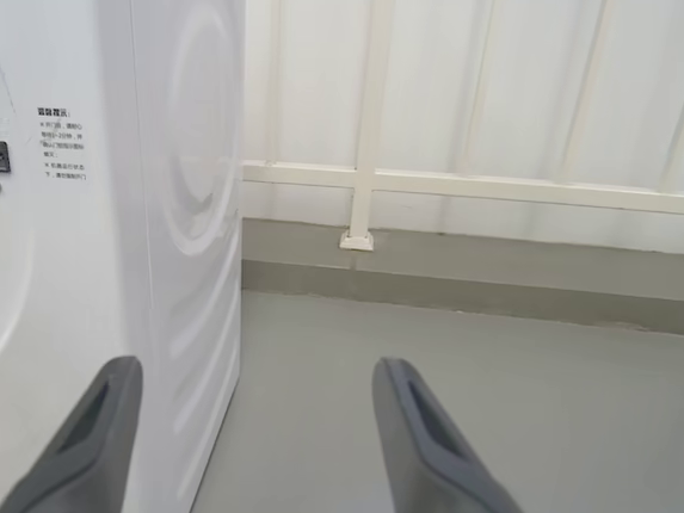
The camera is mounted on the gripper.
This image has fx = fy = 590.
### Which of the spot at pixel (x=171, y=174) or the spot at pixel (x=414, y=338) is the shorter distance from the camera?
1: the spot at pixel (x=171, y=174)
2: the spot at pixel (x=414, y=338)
1

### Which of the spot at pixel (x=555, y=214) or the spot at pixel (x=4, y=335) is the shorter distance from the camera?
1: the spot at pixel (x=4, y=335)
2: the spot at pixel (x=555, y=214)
1

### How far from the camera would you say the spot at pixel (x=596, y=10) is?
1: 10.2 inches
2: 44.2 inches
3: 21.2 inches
2

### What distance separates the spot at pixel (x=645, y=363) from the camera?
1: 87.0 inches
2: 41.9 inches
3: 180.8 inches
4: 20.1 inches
2

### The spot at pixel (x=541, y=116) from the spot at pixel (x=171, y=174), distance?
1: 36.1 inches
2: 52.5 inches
1

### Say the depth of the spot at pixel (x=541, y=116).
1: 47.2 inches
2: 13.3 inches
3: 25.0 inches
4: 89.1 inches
1

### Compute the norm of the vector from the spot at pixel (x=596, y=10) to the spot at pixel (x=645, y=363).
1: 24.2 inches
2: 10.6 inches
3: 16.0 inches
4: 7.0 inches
1

